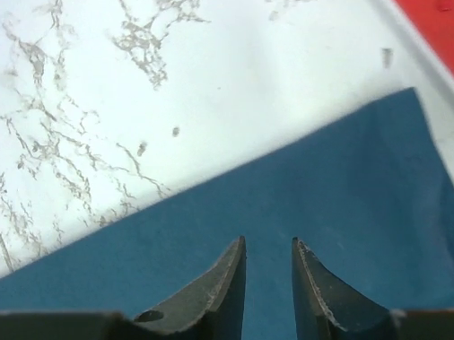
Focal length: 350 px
Question: The teal t-shirt near (346, 198): still ahead of the fingertips after they advance 4cm in the direction they face?
Answer: Yes

Question: In this wrist-cam shot, is the teal t-shirt near (346, 198) on the left or the right side of the fingers?
Answer: Right

